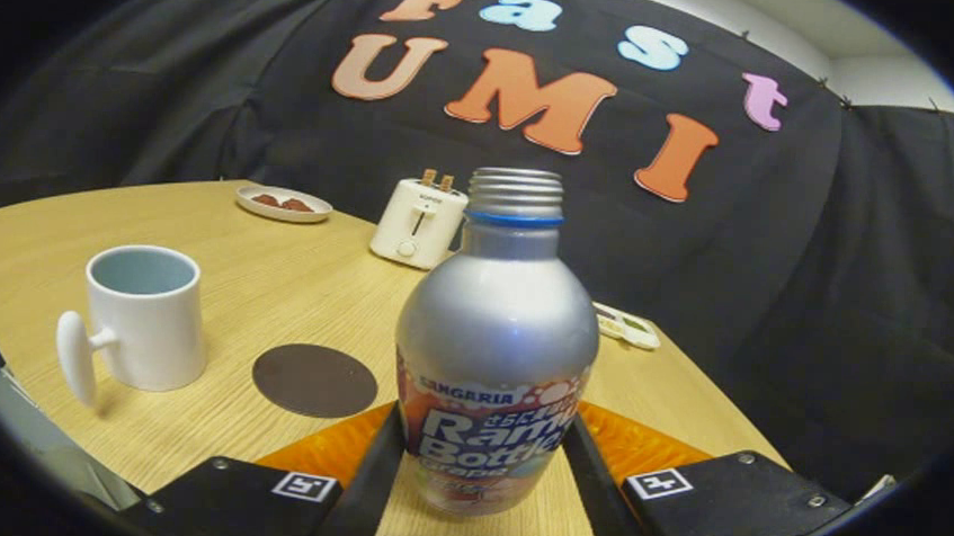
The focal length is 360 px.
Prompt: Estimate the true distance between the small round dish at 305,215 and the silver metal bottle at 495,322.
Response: About 63.7 cm apart.

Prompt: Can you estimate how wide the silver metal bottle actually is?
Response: Approximately 6.3 cm.

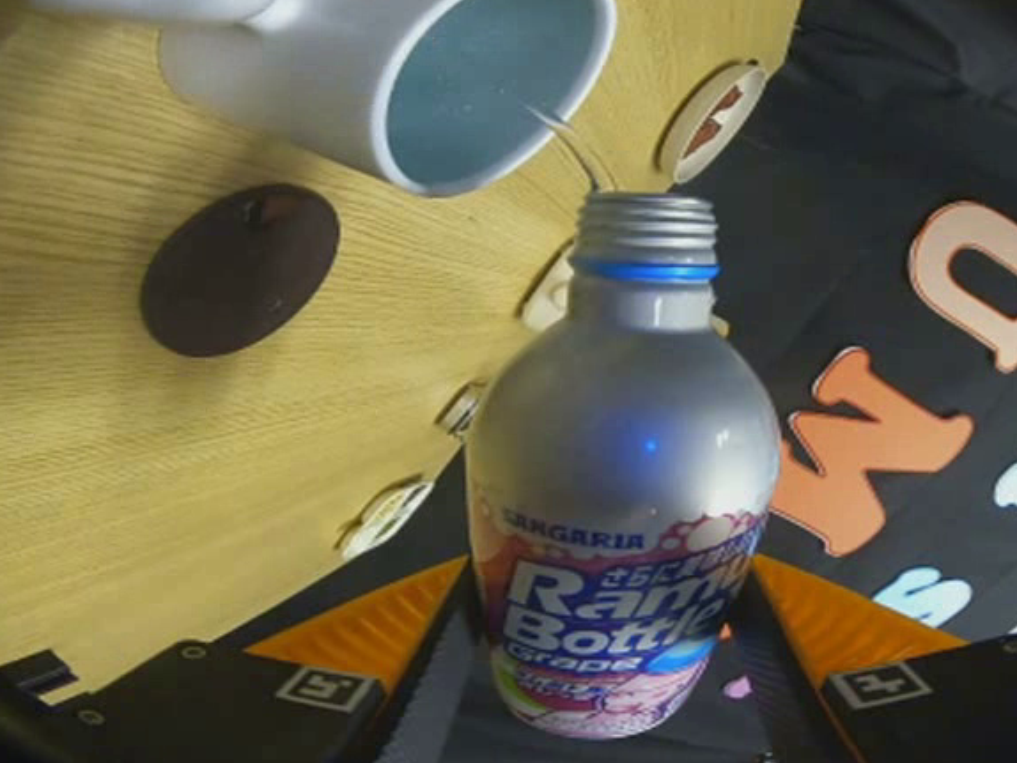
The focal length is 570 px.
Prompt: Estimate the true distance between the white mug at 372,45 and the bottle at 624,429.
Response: About 9.5 cm apart.

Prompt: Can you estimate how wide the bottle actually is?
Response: Approximately 6.2 cm.

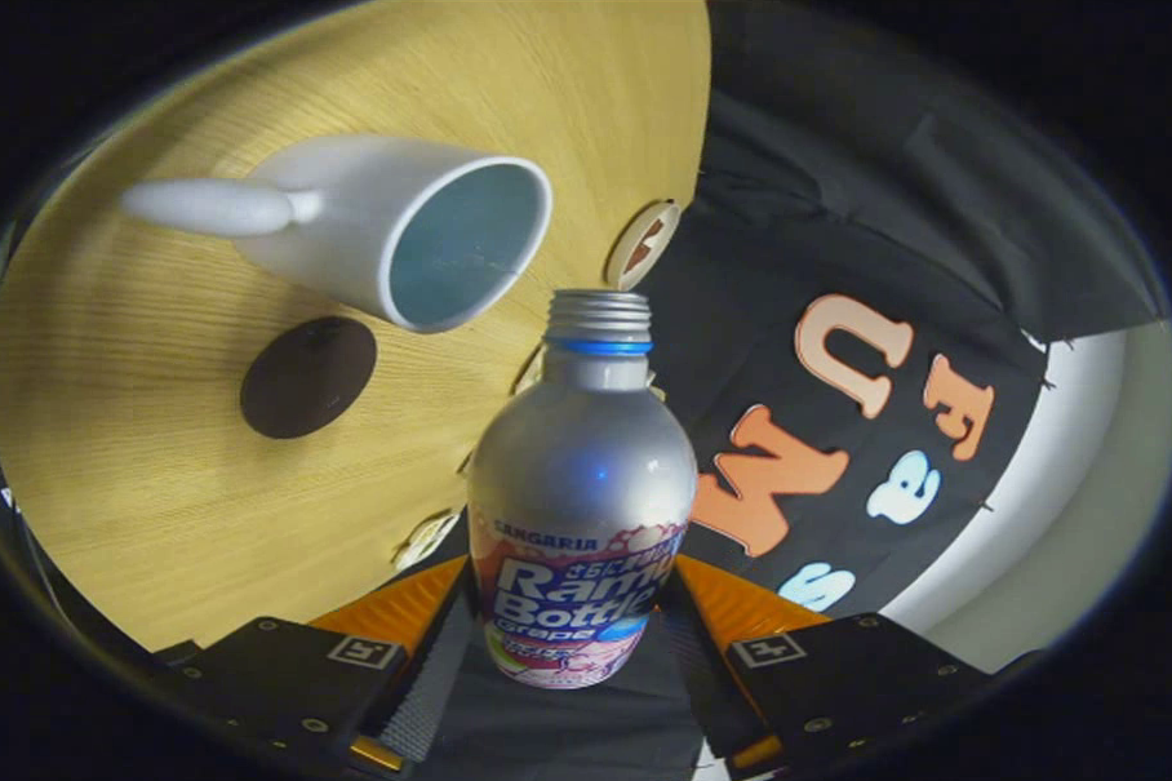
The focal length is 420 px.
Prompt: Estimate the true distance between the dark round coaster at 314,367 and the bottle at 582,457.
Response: About 19.5 cm apart.

